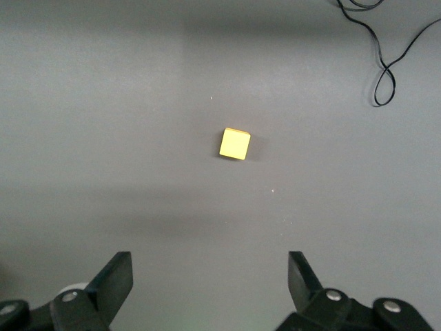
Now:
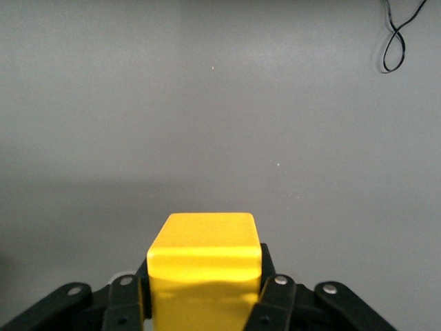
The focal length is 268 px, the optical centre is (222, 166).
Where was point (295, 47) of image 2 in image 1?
[290, 80]
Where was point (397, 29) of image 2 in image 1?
[387, 66]
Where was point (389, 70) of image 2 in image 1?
[380, 104]
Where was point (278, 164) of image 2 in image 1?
[272, 190]
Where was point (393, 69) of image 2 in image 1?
[384, 103]
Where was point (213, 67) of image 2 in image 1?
[212, 97]
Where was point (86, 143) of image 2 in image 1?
[89, 164]
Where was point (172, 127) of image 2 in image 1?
[171, 152]
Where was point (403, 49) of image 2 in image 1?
[393, 86]
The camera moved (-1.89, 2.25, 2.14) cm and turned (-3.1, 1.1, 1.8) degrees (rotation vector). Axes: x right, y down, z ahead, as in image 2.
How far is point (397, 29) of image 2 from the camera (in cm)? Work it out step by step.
Same point in image 1: (387, 66)
Lens distortion: small
Without the rotation = (387, 66) rotated by (3.1, -1.1, -1.8) degrees = (380, 45)
Shift in x = 380 - 397 = -17 px
Pixels from centre = 380 - 222 = 158 px
Depth = (focal length × move right - pixels from centre × move ahead) / shift = (268 × (-1.89) - 158 × 2.14) / (-17) = (-506.52 - 338.12) / (-17) = -844.64 / (-17) = 49.7 cm
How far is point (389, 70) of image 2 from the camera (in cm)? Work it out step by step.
Same point in image 1: (380, 104)
Lens distortion: small
Without the rotation = (380, 104) rotated by (3.1, -1.1, -1.8) degrees = (373, 84)
Shift in x = 373 - 389 = -16 px
Pixels from centre = 373 - 222 = 151 px
Depth = (focal length × move right - pixels from centre × move ahead) / shift = (268 × (-1.89) - 151 × 2.14) / (-16) = (-506.52 - 323.14) / (-16) = -829.66 / (-16) = 51.9 cm
